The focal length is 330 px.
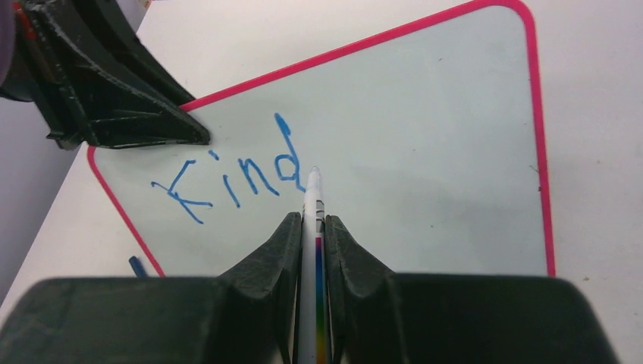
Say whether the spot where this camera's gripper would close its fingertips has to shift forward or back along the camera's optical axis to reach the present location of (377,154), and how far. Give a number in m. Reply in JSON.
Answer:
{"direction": "forward", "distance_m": 0.094}

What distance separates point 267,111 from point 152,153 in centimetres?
10.4

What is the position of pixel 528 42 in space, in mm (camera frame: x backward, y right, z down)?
(-202, 130, -86)

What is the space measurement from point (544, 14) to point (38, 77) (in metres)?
0.525

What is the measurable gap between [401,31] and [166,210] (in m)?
0.235

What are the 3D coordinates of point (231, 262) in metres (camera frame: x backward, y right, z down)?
(-0.303, -0.080, 0.075)

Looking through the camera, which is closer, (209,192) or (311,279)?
(311,279)

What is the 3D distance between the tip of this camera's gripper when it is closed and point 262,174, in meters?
0.123

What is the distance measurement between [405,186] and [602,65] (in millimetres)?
311

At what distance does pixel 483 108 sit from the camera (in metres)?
0.222

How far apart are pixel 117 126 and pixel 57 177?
53.5 cm

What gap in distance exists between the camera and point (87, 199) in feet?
1.829

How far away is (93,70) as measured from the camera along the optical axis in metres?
0.207

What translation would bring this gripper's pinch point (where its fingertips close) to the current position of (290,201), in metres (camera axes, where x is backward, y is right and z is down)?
(-0.120, -0.020, -0.002)

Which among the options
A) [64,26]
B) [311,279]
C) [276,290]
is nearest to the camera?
[276,290]

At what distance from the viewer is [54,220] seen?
0.568 metres

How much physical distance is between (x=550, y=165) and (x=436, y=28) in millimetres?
240

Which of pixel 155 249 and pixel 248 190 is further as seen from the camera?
pixel 155 249

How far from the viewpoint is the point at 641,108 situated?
34.2 cm

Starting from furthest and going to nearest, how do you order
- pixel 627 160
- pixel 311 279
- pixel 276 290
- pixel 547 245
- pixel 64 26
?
pixel 627 160, pixel 547 245, pixel 64 26, pixel 311 279, pixel 276 290

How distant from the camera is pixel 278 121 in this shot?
24.3 centimetres

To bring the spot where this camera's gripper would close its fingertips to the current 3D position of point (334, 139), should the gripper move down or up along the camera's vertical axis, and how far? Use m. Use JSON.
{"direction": "up", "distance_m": 0.049}

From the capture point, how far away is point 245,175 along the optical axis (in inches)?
10.40

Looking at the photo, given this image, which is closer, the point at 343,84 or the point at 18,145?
the point at 343,84

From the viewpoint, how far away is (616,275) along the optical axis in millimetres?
303

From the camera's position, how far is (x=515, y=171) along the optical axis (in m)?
0.236

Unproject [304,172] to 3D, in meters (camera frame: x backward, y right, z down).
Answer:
(-0.257, -0.011, -0.007)
